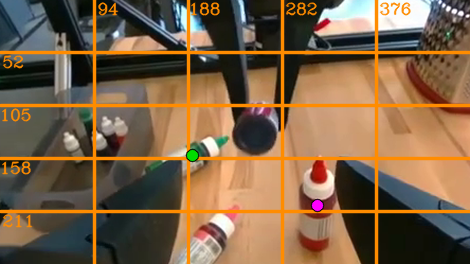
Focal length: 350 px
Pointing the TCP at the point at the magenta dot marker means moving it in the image down.
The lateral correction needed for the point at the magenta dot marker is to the right.
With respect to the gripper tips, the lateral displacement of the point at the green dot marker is 6.5 centimeters left.
